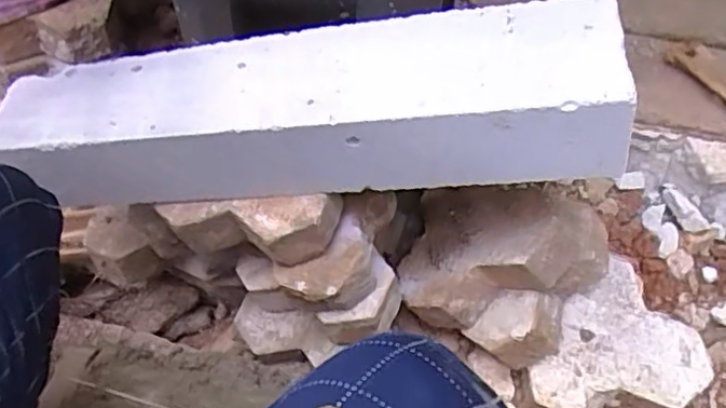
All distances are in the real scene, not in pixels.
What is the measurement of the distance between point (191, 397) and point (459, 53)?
48.2cm

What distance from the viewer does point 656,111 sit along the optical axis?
89.7 centimetres

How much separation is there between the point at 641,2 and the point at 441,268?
53.0cm

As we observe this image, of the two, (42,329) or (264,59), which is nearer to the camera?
(42,329)

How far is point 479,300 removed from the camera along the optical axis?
776mm

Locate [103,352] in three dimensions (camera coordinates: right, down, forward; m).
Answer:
(-0.323, 0.184, 0.814)

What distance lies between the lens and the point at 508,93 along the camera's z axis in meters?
0.552

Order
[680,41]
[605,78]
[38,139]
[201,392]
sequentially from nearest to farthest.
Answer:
[605,78] < [38,139] < [201,392] < [680,41]

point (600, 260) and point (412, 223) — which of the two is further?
point (412, 223)

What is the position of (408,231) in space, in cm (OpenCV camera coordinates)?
(6.6, 4.0, 97.3)

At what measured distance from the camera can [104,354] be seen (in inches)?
31.94

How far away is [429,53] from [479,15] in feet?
0.216

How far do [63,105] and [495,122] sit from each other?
1.444 feet

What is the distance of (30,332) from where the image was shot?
1.754ft

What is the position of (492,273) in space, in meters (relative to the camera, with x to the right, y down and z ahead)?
(0.143, 0.077, 0.743)

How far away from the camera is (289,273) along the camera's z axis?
0.696m

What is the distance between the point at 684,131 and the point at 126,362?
0.780 m

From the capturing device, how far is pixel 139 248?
85.1 cm

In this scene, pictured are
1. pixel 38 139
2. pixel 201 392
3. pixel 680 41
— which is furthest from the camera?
pixel 680 41

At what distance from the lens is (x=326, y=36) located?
0.649 m

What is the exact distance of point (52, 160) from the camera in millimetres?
656

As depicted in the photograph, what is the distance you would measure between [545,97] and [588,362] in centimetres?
38.5
